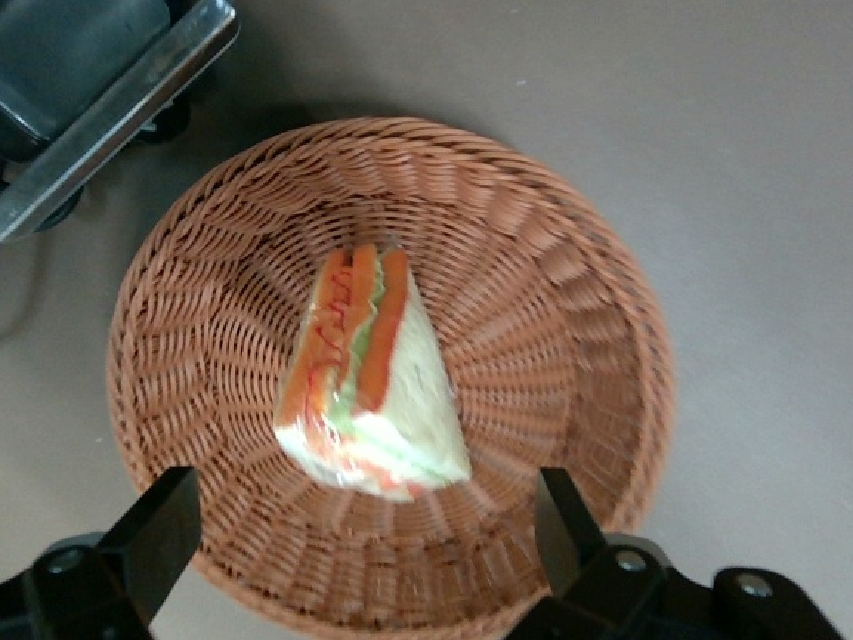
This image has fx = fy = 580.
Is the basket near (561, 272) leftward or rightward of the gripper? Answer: Right!
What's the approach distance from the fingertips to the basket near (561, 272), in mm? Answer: About 147 millimetres along the axis.
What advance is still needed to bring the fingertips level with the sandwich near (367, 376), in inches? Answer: 2.5 inches more.
